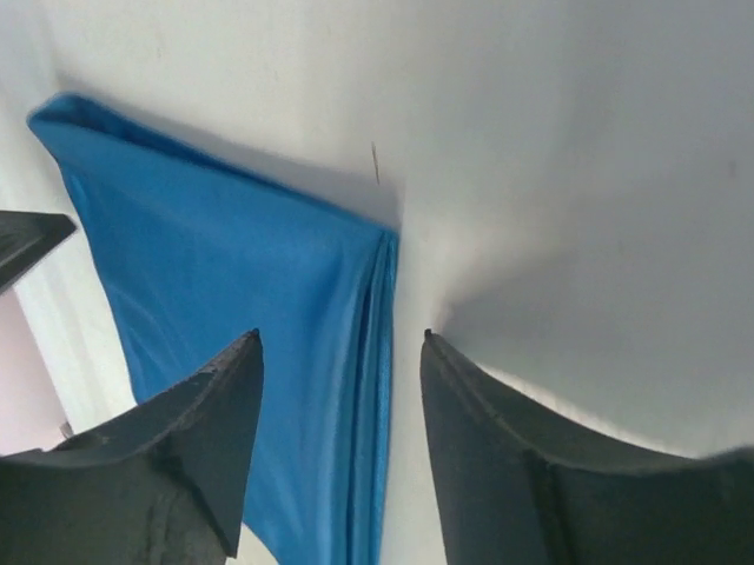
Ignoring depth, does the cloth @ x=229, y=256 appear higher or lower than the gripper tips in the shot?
higher
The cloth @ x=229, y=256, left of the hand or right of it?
left
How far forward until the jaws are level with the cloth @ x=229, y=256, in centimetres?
5.2
